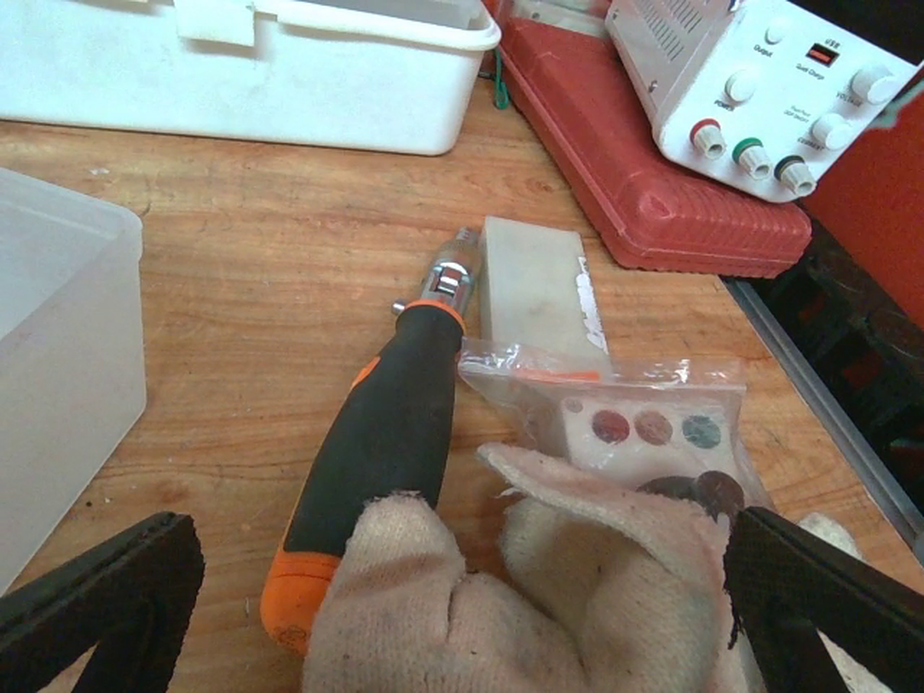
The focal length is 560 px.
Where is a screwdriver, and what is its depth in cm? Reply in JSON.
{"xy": [386, 443], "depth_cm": 15.2}
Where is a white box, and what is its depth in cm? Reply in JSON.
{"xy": [72, 347], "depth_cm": 12.4}
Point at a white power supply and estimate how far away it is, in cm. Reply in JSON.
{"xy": [758, 90], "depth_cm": 25.3}
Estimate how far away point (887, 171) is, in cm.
31.4
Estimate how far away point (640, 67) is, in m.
0.32
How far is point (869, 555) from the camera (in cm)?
20.8
